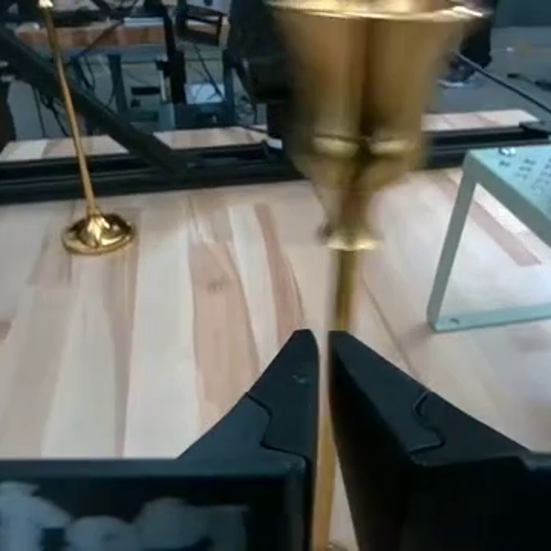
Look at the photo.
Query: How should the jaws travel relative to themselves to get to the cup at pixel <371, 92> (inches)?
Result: right: 0.2, up: 2.1, forward: 0.0
